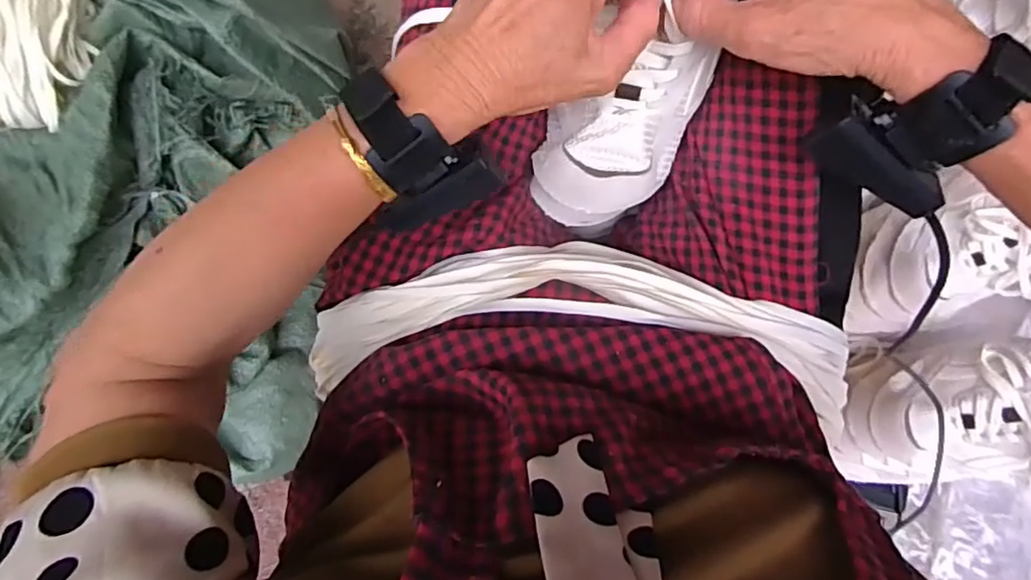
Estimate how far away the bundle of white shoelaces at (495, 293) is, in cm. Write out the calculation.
Opposite edges: (316, 317), (849, 356)
True size ≈ 34.8 cm
Size in the image = sqrt((849 - 316)^2 + (356 - 317)^2) = 534 px
Focal length ≈ 580 px
Depth = focal length * true size / size in the image = 580 * 34.8 / 534 = 37.8 cm
